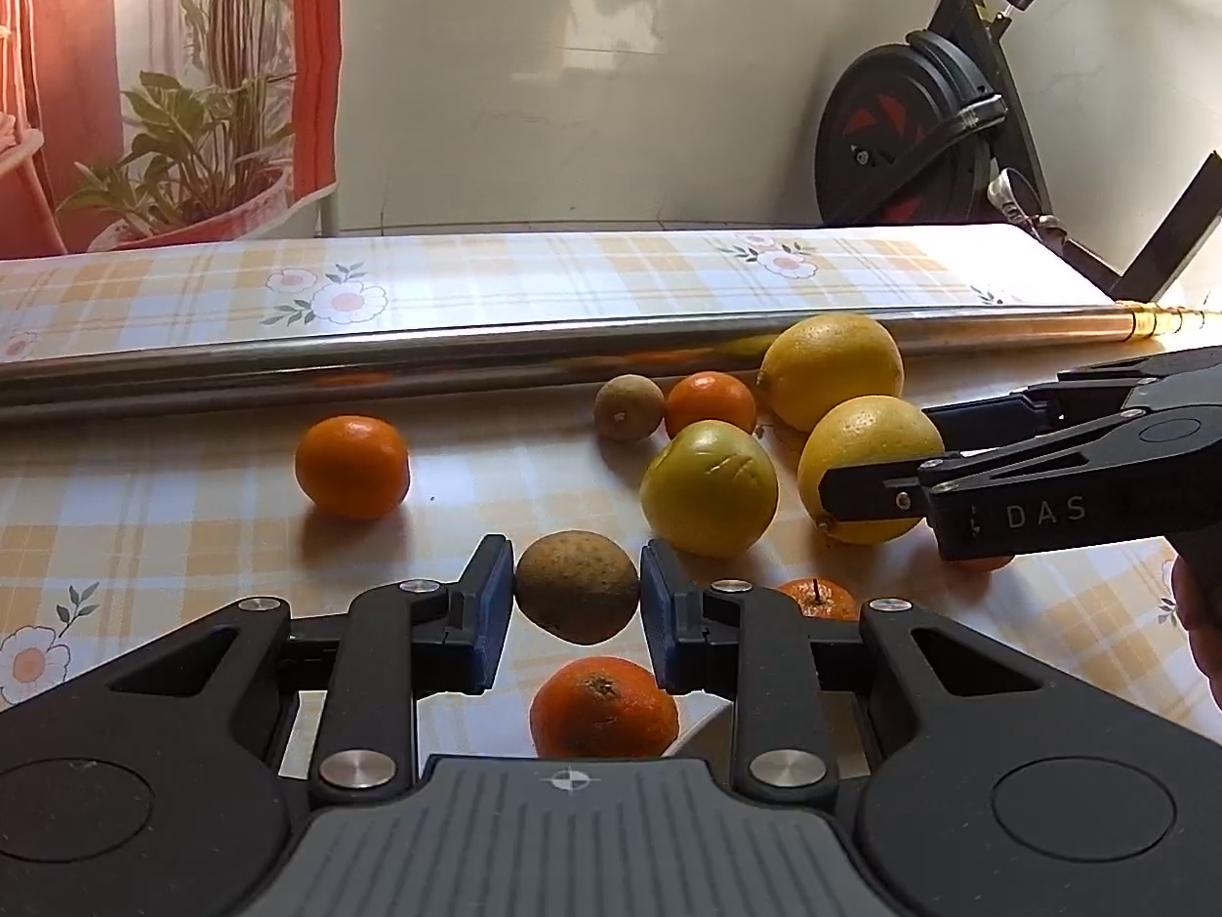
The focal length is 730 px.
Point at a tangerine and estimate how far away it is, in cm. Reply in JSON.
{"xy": [349, 463], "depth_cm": 23.4}
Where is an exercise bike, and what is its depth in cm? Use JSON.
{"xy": [924, 133], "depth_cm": 112.8}
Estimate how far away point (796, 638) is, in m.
0.088
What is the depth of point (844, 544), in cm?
26.7
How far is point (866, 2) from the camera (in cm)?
134.4
